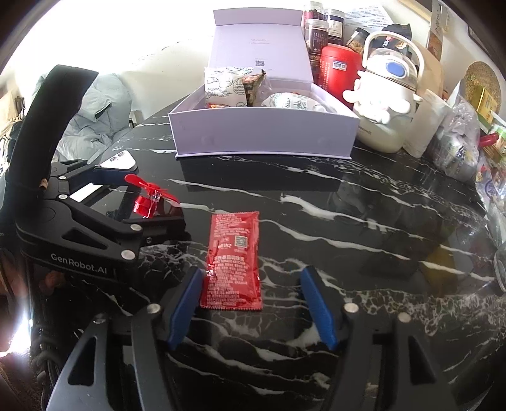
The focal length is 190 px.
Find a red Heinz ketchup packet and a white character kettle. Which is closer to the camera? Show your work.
Red Heinz ketchup packet: at (234, 259), depth ≈ 12.8 cm
White character kettle: at (385, 104), depth ≈ 16.9 cm
Comparison: 12.8 < 16.9
Closer to the camera: red Heinz ketchup packet
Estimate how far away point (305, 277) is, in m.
0.109
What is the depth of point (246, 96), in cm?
29.2
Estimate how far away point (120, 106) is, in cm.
60.3
